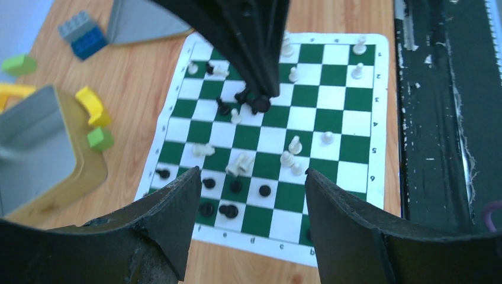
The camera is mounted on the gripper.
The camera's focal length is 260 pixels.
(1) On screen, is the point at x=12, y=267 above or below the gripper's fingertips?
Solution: below
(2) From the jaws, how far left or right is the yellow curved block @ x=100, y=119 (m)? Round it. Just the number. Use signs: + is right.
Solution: -0.25
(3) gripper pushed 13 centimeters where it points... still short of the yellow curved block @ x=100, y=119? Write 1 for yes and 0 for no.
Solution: 1
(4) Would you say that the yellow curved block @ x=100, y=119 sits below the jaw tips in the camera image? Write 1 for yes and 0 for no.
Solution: 0
